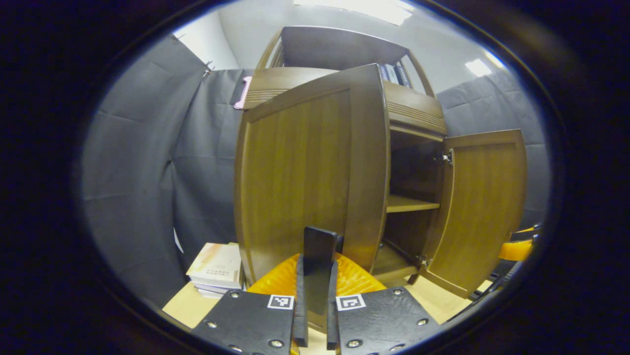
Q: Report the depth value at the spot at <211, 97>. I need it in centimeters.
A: Somewhere near 75.9 centimeters.
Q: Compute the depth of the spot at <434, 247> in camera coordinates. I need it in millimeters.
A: Estimated at 350 millimeters.
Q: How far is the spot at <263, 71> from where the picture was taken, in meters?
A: Close to 0.305 meters.
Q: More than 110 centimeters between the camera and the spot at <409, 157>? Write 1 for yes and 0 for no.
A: 0
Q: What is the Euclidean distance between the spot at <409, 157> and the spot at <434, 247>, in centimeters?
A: Close to 41.8 centimeters.
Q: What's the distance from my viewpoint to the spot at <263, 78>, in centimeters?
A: Roughly 30.4 centimeters from the viewpoint.
